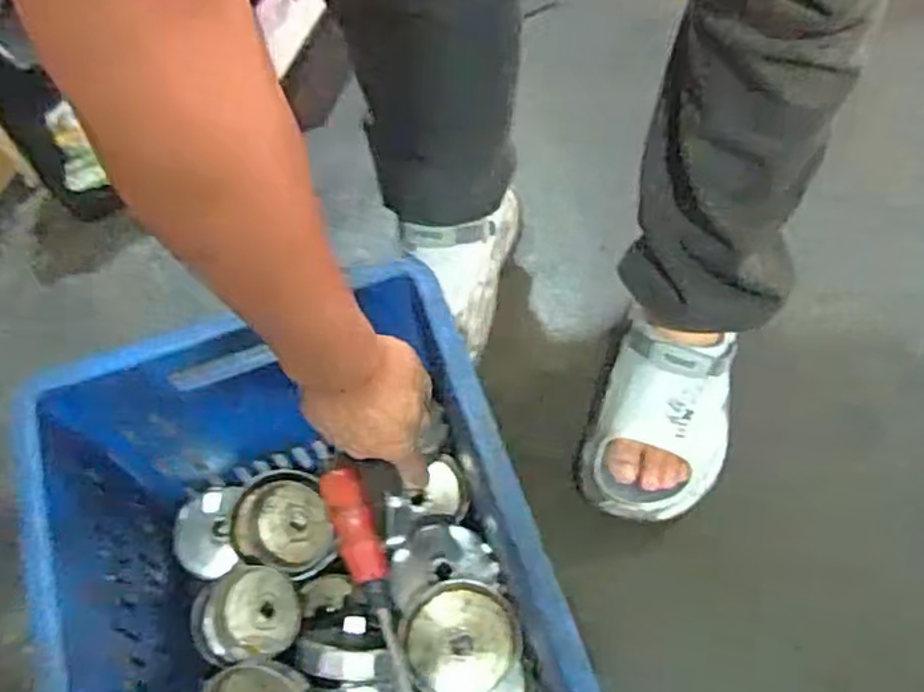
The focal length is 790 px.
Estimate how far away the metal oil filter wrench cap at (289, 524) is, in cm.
71.9
